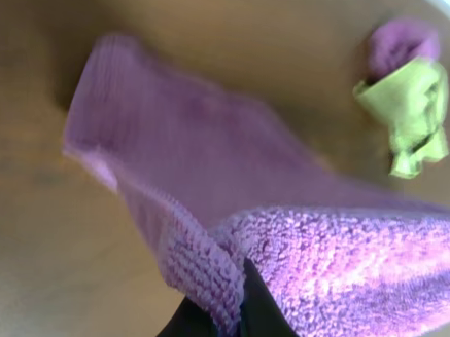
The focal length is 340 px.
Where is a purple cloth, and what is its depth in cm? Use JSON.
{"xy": [405, 38], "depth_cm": 49.9}
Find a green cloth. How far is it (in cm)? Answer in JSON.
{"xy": [405, 100], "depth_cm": 48.2}
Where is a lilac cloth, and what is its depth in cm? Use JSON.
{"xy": [380, 263], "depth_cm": 15.3}
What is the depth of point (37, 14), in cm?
21.8
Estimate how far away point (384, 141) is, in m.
0.521
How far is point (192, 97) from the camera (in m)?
0.290
